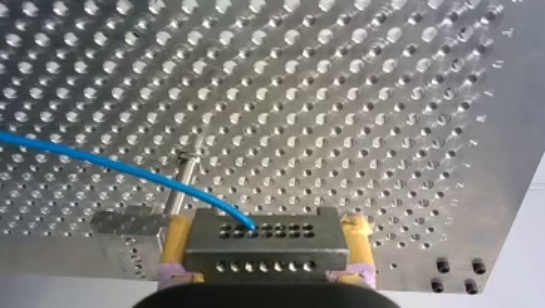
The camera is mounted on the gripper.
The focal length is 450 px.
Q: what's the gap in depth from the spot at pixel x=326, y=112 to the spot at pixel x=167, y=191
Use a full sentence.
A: The front-to-back separation from the spot at pixel x=326, y=112 back to the spot at pixel x=167, y=191 is 5.8cm.
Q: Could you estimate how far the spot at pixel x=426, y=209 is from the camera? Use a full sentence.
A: The spot at pixel x=426, y=209 lies at roughly 35.3cm from the camera.
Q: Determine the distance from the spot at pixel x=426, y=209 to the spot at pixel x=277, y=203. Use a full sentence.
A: distance from the spot at pixel x=426, y=209 to the spot at pixel x=277, y=203 is roughly 11.7cm
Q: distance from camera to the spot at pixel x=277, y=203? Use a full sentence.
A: The camera sees the spot at pixel x=277, y=203 at a depth of 36.2cm.
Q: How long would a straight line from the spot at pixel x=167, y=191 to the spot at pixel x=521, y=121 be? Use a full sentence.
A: The distance of the spot at pixel x=167, y=191 from the spot at pixel x=521, y=121 is about 26.1cm.
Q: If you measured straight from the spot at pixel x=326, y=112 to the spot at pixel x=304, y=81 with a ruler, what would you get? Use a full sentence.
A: The actual distance between the spot at pixel x=326, y=112 and the spot at pixel x=304, y=81 is close to 2.8cm.
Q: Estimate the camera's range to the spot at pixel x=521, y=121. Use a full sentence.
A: In camera coordinates, the spot at pixel x=521, y=121 has a depth of 29.6cm.
